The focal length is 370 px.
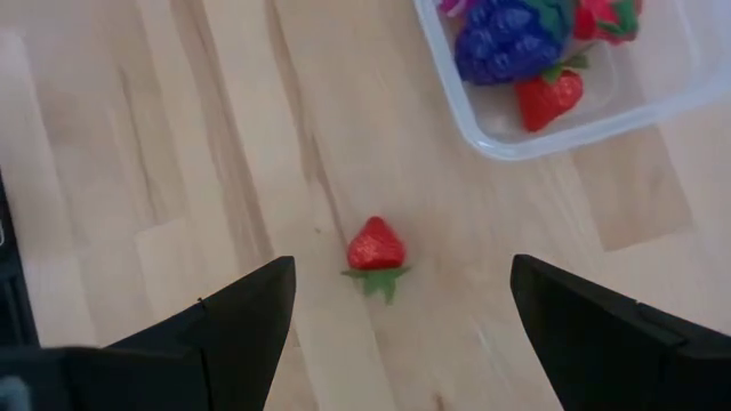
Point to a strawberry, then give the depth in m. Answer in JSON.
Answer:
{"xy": [376, 246], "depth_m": 0.195}

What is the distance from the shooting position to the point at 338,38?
0.231 meters

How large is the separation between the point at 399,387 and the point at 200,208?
0.168m

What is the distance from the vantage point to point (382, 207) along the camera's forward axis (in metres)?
0.223

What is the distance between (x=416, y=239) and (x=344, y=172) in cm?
5.9

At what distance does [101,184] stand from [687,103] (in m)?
0.334

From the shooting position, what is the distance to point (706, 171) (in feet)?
0.647

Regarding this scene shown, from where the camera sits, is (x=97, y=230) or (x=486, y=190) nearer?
(x=486, y=190)

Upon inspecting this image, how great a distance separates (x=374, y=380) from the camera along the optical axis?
220 millimetres

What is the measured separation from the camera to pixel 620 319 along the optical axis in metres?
0.066

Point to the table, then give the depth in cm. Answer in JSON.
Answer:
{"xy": [171, 171], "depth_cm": 24.5}

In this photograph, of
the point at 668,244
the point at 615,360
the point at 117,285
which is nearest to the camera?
the point at 615,360

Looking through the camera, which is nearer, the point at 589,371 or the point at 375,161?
the point at 589,371

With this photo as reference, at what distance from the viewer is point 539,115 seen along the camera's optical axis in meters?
0.196

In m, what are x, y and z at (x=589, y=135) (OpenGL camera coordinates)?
(0.098, 0.032, -0.161)

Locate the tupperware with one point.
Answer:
(548, 135)

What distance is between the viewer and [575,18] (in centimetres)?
17.8

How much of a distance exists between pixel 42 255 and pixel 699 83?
0.425 m

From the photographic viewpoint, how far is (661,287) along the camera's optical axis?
19.9 cm

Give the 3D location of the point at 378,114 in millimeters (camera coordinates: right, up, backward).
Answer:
(7, 57, -226)
